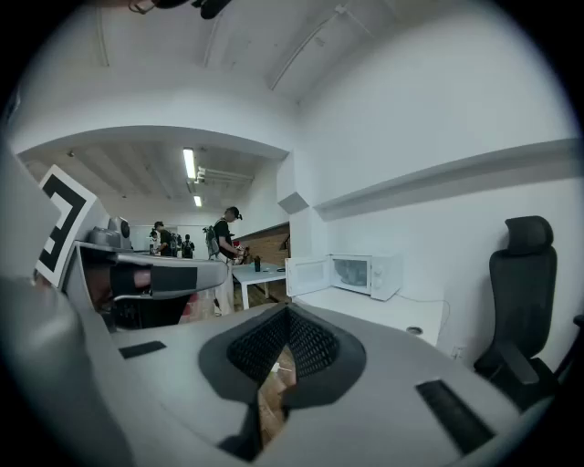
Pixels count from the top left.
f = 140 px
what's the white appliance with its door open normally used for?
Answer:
heating up food
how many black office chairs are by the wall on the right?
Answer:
just one
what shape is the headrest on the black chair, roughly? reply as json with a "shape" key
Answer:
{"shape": "rounded rectangle"}
Does the point at 273,141 appear deeper in the image than the point at 209,221?
Answer:
No.
